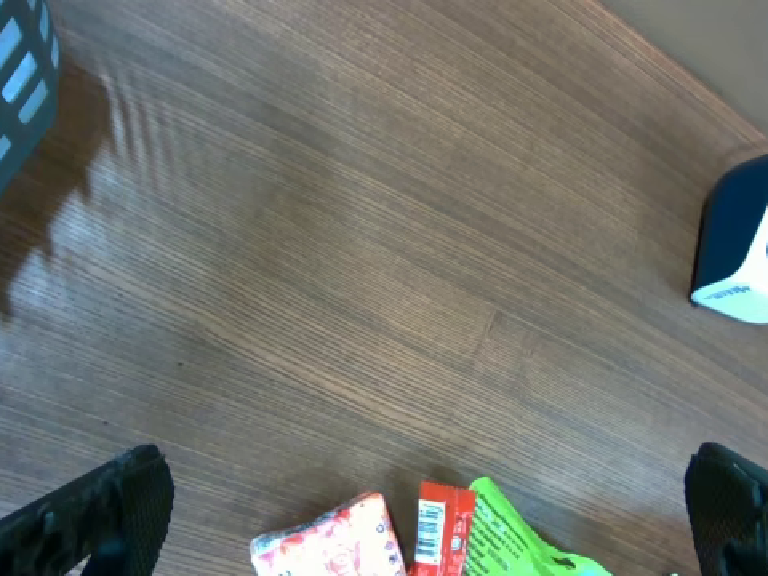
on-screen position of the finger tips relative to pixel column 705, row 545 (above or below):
Above.
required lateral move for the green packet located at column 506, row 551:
Right.
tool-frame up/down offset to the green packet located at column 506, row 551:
Down by 20.9 cm.
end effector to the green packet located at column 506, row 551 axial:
14.2 cm.
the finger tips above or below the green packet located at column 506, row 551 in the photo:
Above.
